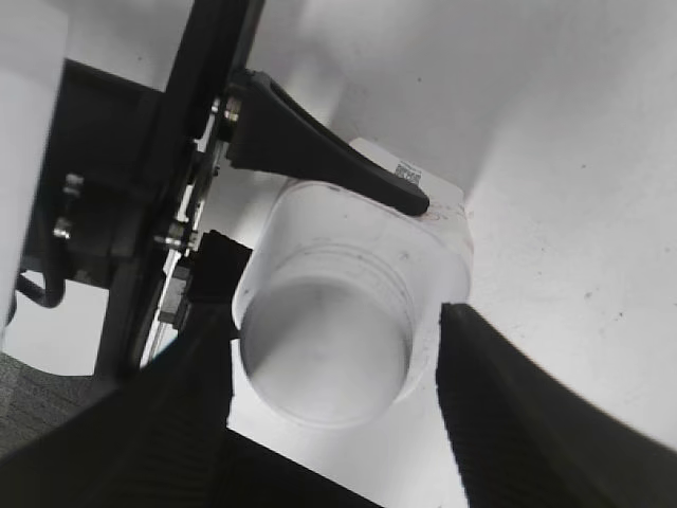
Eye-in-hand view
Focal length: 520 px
Q1. camera to the point at (x=83, y=163) distance pls
(in centimeters) No need to be exact. Just the number.
A1. 14

Q2. distance from camera to the point at (x=331, y=79), in centimeters? No need to be exact. Just the number.
A2. 22

Q3. Measure the straight-line distance from the point at (x=634, y=108) to the point at (x=224, y=487). (in centimeters) No need to be exact. Just the number.
A3. 29

